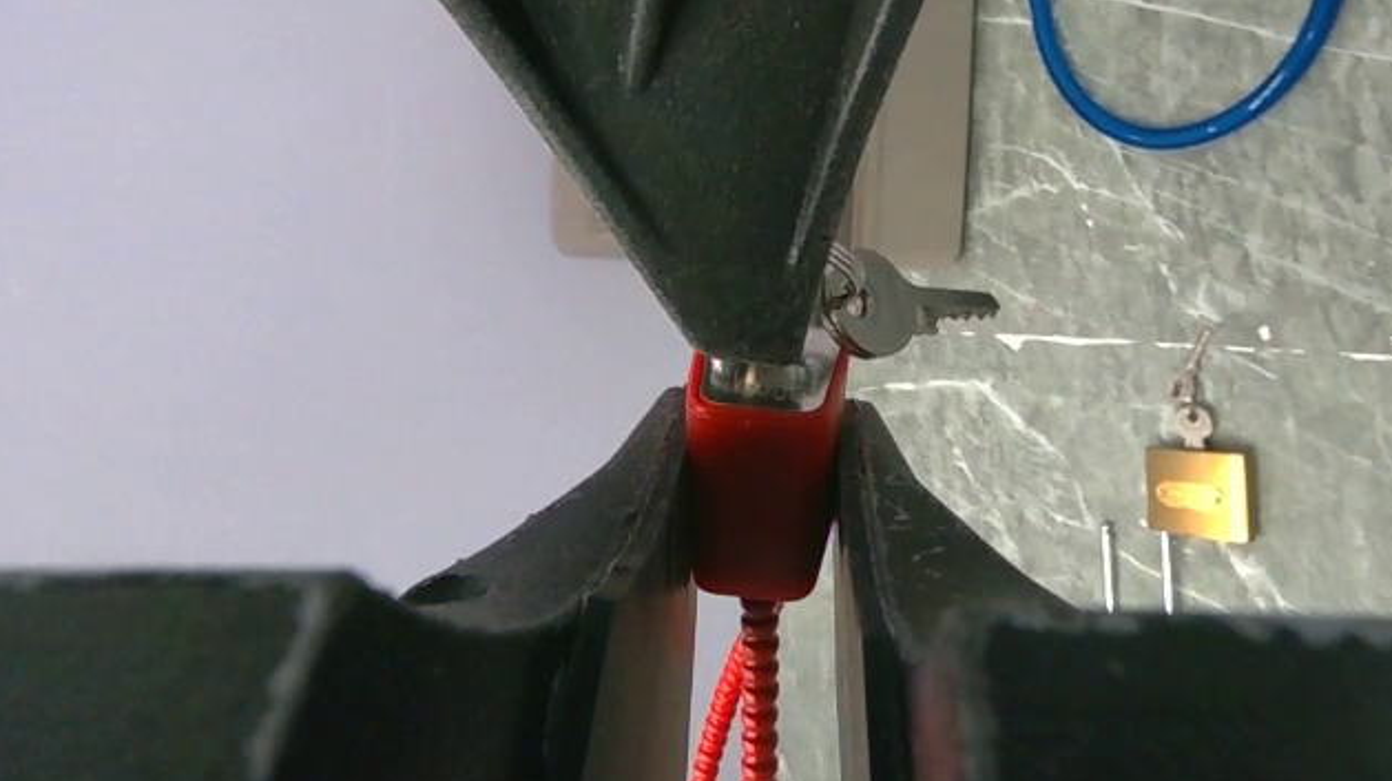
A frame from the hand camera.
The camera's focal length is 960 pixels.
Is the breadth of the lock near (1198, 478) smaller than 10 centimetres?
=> yes
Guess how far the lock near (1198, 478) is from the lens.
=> 49.4 centimetres
